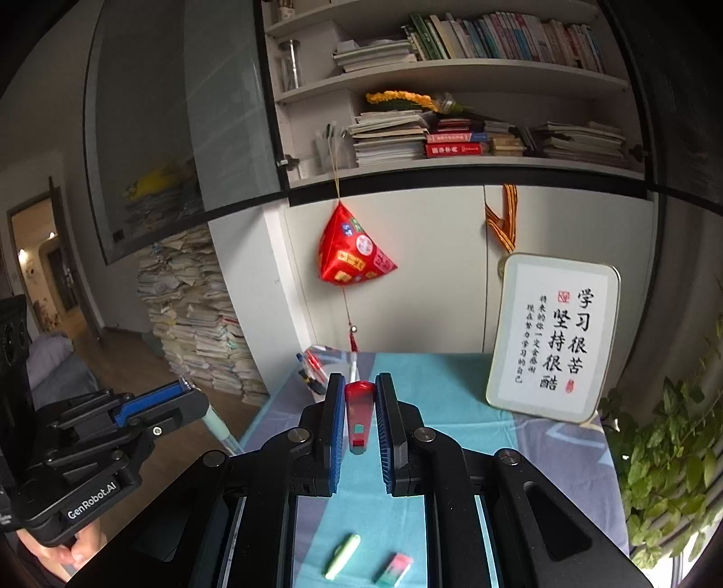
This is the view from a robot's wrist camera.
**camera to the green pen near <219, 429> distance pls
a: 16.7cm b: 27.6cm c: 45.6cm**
a: 16.7cm

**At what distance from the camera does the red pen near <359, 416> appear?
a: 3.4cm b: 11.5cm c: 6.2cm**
b: 11.5cm

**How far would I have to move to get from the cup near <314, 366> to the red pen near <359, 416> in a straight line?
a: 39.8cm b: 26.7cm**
b: 26.7cm

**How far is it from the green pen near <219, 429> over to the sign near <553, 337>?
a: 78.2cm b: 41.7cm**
b: 41.7cm

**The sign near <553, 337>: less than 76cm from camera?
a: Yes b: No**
a: Yes

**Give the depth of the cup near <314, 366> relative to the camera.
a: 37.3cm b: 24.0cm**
a: 37.3cm

